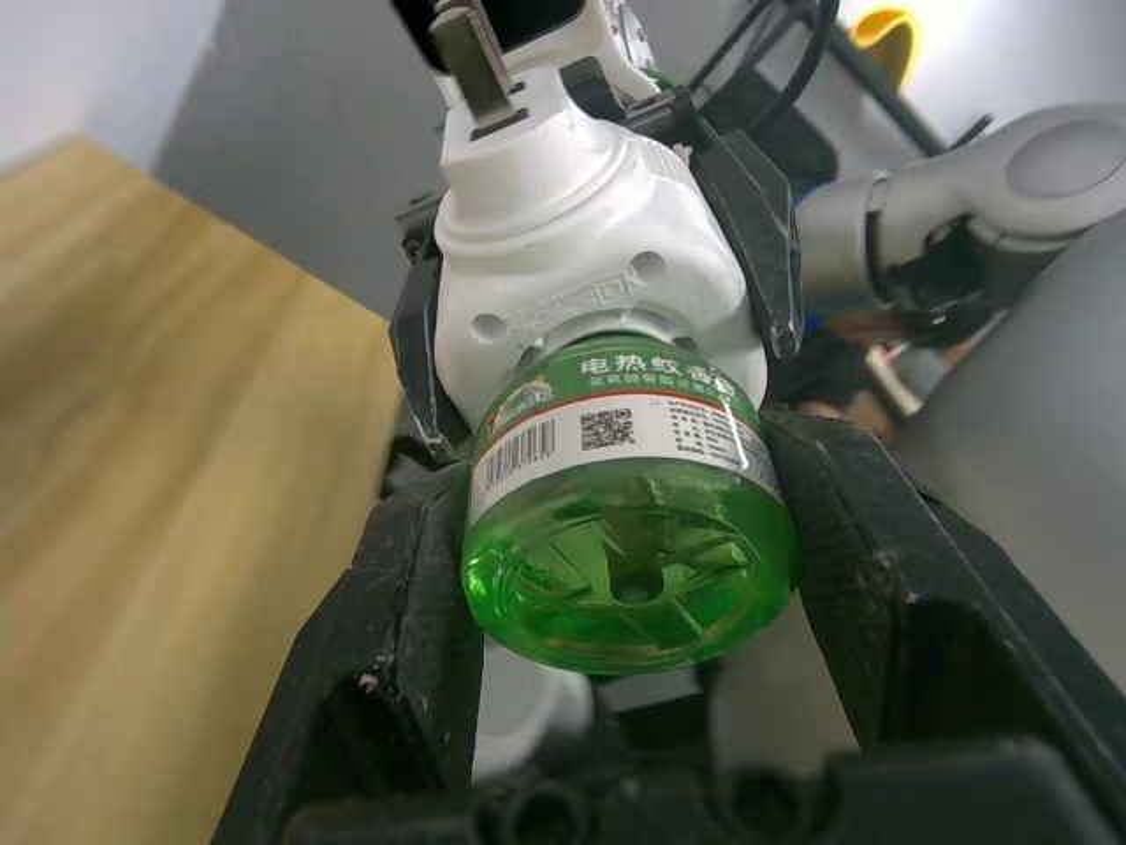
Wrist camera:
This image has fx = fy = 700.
How about the bottle, does it exceed 2 cm across?

Yep.

What's the depth of the bottle in this frame? Answer in a sentence.

It's roughly 7.6 cm from the lens.

